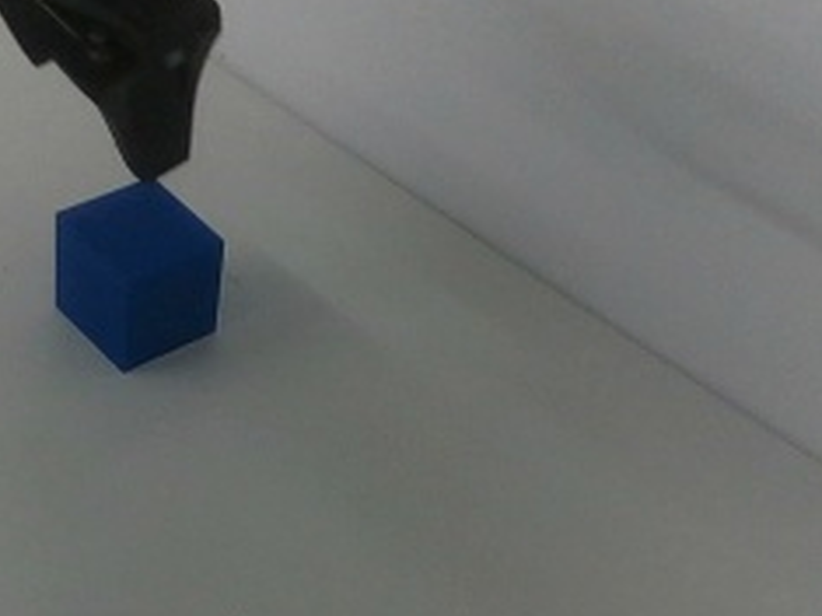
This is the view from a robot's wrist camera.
What is the depth value of the blue cube? Answer in a sentence.
Along the camera's viewing axis, the blue cube is 0.636 metres out.

I'm curious how wide the blue cube is. Answer in a sentence.
The blue cube is approximately 0.077 metres in width.

